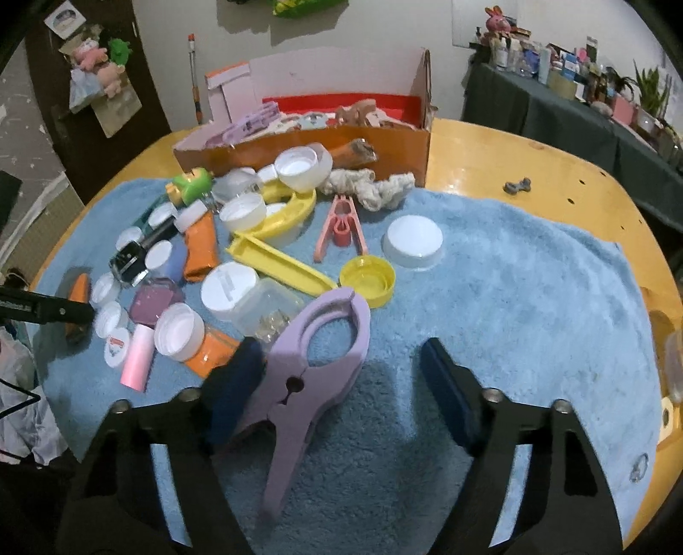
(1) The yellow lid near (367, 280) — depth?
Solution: Approx. 14.5 centimetres
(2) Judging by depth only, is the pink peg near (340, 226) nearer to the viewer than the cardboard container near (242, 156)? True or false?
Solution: True
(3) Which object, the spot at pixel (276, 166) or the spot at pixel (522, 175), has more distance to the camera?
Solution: The spot at pixel (522, 175)
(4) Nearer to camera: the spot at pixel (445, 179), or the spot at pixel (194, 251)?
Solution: The spot at pixel (194, 251)
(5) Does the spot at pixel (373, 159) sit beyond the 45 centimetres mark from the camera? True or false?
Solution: False
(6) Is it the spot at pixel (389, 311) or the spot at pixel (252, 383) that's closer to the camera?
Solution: The spot at pixel (252, 383)
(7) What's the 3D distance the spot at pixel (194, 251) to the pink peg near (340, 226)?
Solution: Approx. 10.4 centimetres
